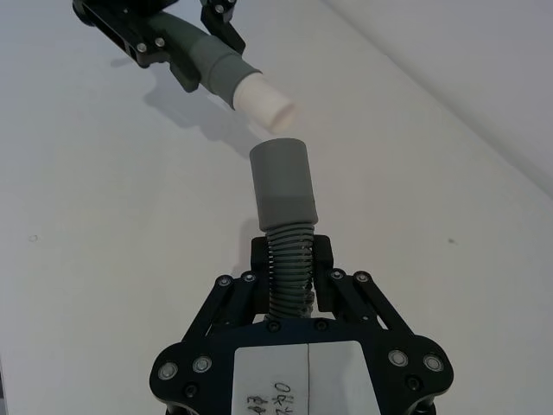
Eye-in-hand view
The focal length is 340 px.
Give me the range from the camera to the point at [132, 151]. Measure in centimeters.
24.6 centimetres

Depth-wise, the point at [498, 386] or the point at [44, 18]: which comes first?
the point at [498, 386]

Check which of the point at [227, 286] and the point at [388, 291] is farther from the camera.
the point at [388, 291]

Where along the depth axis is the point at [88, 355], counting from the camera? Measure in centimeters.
16.9 centimetres

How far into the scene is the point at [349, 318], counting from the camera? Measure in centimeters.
13.7 centimetres

